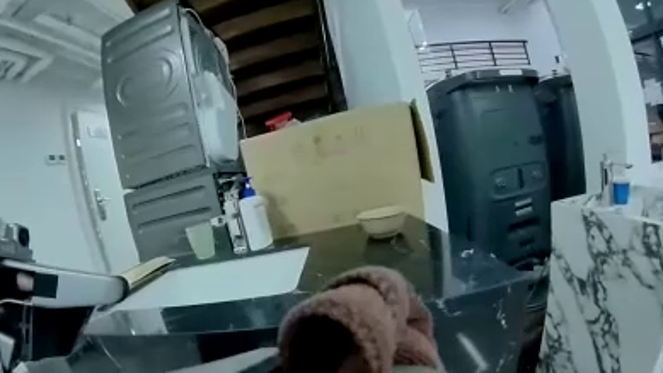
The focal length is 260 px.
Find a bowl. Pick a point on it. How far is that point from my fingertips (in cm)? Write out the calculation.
Where the fingertips would meet: pixel (291, 344), depth ≈ 10.7 cm
Bowl: pixel (382, 222), depth ≈ 53.6 cm
Forward = object depth − fingertip depth = 53.6 − 10.7 = 42.9 cm
Right of the fingertips ≈ 16.6 cm
Down from the fingertips ≈ -5.6 cm
Total distance = √(forward² + right² + down²) = √(42.9² + 16.6² + (-5.6)²) = 46.3 cm
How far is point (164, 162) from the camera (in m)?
1.033
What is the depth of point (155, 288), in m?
0.553
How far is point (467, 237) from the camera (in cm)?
107.4
